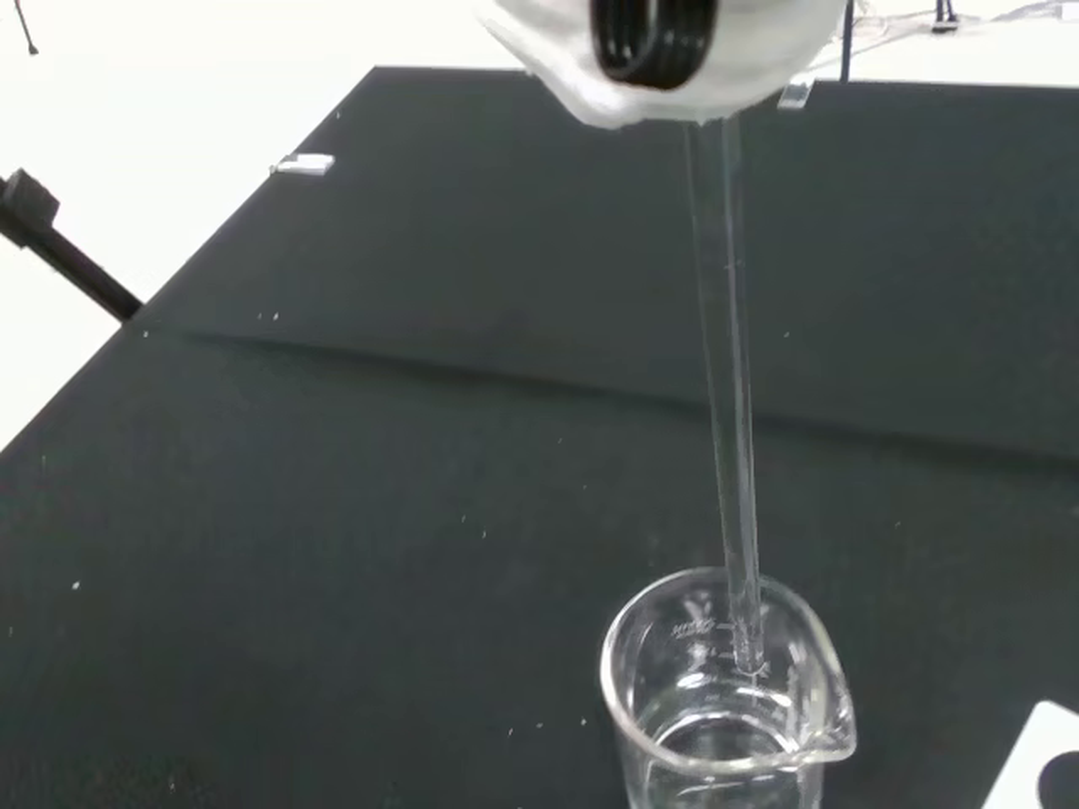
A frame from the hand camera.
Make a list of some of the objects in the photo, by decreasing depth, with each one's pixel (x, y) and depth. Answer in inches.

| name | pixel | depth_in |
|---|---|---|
| white plastic part | [305, 164] | 29.3 |
| clear glass beaker | [695, 730] | 14.4 |

